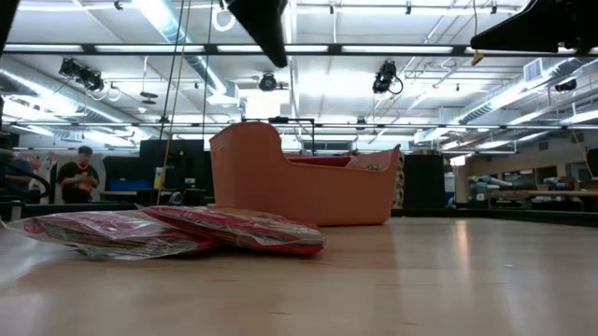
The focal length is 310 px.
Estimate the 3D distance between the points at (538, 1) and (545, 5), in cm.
1.2
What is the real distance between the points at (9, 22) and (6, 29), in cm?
0.9
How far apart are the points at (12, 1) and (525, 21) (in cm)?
58.3
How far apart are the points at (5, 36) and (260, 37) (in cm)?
33.2
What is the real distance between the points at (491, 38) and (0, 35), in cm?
57.5
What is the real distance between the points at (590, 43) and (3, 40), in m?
0.617
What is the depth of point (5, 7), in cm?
36.9
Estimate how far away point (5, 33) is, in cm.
37.7
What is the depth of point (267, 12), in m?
0.306
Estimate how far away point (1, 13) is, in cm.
36.8
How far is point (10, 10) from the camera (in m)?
0.374
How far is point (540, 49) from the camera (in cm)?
30.0
